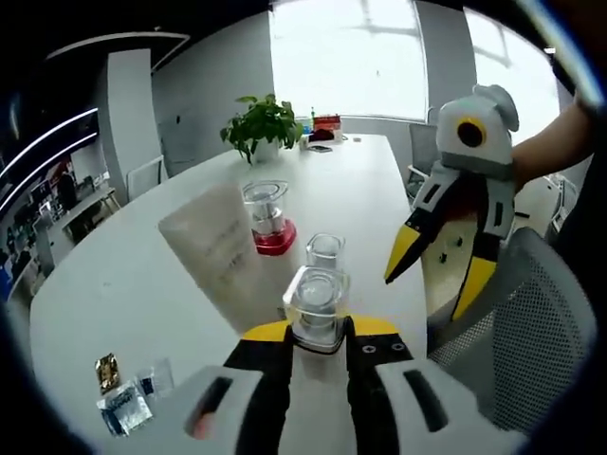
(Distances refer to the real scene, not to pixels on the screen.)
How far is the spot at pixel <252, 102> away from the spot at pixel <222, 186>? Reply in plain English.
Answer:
Measured in 3D, the distance from the spot at pixel <252, 102> to the spot at pixel <222, 186> is 97.4 centimeters.
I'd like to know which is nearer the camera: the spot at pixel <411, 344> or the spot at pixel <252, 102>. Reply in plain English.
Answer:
In the depth comparison of the spot at pixel <411, 344> and the spot at pixel <252, 102>, the closer one is the spot at pixel <411, 344>.
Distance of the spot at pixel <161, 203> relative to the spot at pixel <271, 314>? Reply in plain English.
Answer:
The actual distance between the spot at pixel <271, 314> and the spot at pixel <161, 203> is close to 73.6 centimeters.
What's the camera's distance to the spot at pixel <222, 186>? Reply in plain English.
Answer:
The distance from the camera to the spot at pixel <222, 186> is 10.4 centimeters.
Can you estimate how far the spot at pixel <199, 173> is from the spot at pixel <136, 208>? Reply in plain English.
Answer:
The spot at pixel <136, 208> and the spot at pixel <199, 173> sit about 38.6 centimeters from each other.
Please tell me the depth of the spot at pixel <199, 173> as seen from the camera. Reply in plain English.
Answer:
The spot at pixel <199, 173> is at a depth of 91.2 centimeters.
